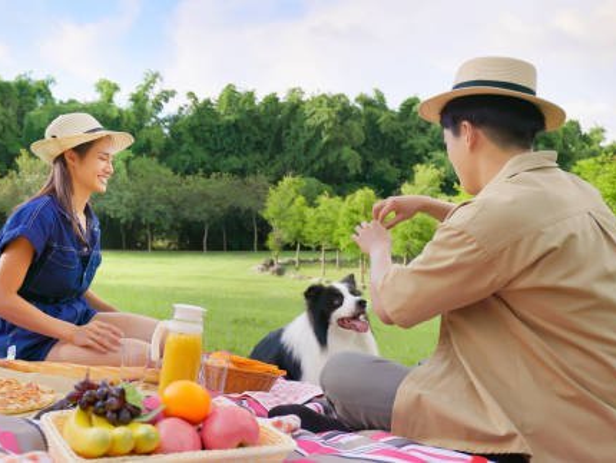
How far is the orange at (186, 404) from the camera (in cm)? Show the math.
Edge pixels: (160, 400), (212, 400)
Real size ≈ 11.2 cm
Size in pixels = 212 − 160 = 52 px
Focal length ≈ 710 px
Depth = focal length × real size ÷ size in pixels = 710 × 11.2 ÷ 52 = 152.9 cm
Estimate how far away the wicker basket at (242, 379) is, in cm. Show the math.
Edge pixels: (203, 368), (282, 375)
Real size ≈ 30.2 cm
Size in pixels = √((282 − 203)² + (375 − 368)²) = 79 px
Depth = focal length × real size ÷ size in pixels = 710 × 30.2 ÷ 79 = 271.4 cm
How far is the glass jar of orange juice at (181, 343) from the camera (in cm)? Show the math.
Edge pixels: (185, 303), (179, 381)
Real size ≈ 20.2 cm
Size in pixels = √((185 − 179)² + (381 − 303)²) = 78 px
Depth = focal length × real size ÷ size in pixels = 710 × 20.2 ÷ 78 = 183.9 cm
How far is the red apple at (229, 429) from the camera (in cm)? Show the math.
Edge pixels: (199, 429), (259, 429)
Real size ≈ 12.6 cm
Size in pixels = 259 − 199 = 60 px
Depth = focal length × real size ÷ size in pixels = 710 × 12.6 ÷ 60 = 149.1 cm
